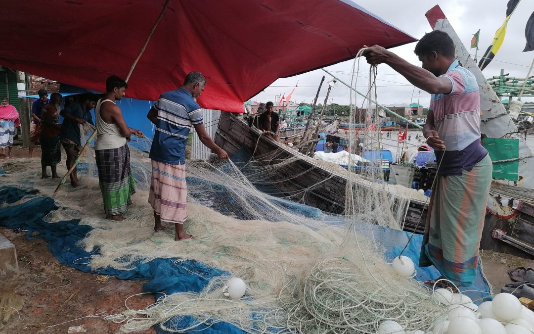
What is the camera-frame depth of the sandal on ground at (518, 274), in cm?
331.4
